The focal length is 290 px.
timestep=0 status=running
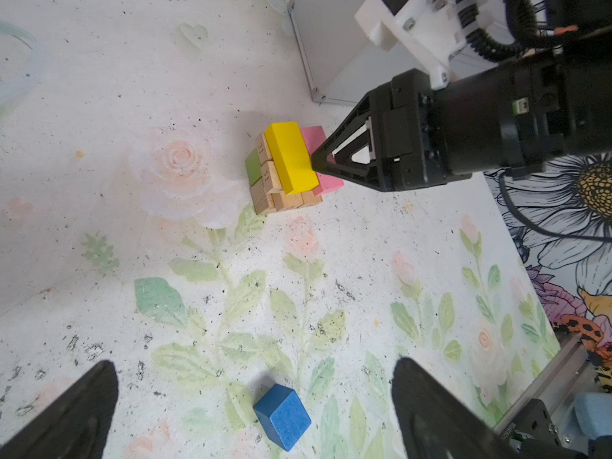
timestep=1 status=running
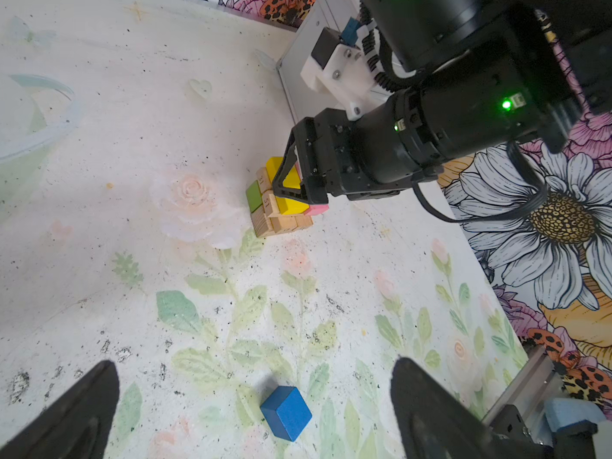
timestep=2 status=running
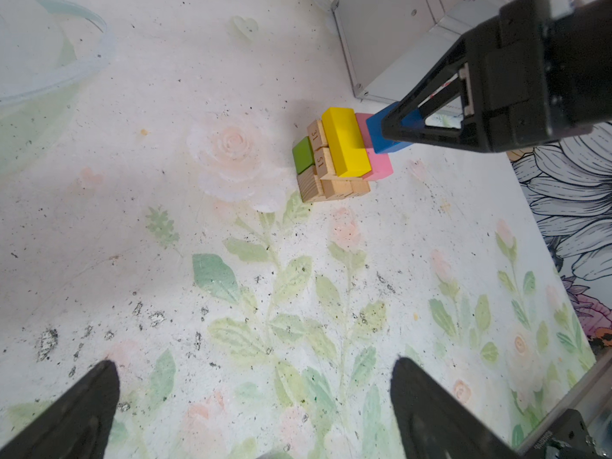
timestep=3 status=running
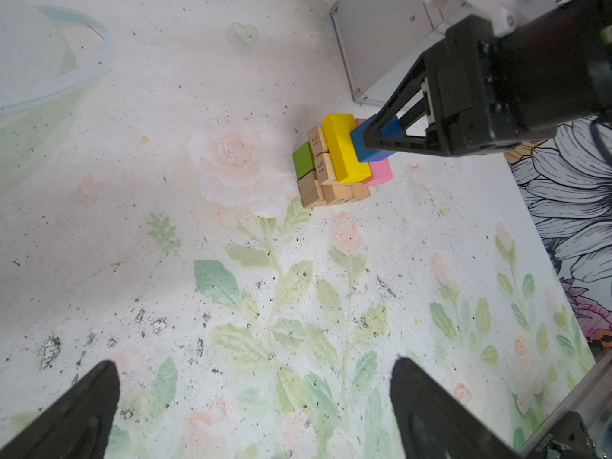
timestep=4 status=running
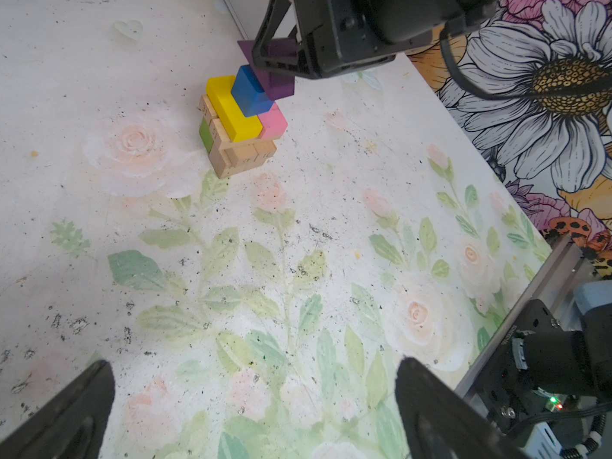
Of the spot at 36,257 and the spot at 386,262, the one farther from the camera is the spot at 386,262.
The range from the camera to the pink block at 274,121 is 277 millimeters.
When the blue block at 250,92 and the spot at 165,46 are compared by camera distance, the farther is the spot at 165,46.
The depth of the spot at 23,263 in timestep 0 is 183 millimeters.
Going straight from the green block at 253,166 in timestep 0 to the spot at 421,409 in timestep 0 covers 251 millimeters.
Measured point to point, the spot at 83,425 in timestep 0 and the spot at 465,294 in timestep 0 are 495 millimeters apart.
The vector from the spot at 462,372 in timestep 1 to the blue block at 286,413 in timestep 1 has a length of 341 millimeters.
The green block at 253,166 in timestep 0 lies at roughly 299 millimeters from the camera.
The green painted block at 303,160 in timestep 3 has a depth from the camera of 316 millimeters.
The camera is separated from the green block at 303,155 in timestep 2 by 313 millimeters.
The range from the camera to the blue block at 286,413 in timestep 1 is 274 millimeters.
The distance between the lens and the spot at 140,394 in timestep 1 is 230 millimeters.
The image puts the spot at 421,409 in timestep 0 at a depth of 92 millimeters.
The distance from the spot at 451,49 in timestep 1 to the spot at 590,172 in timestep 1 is 597 millimeters.
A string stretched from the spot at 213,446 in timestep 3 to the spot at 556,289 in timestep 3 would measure 610 millimeters.
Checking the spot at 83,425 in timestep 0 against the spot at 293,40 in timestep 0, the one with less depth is the spot at 83,425 in timestep 0.
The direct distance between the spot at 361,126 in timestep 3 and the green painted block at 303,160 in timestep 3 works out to 75 millimeters.
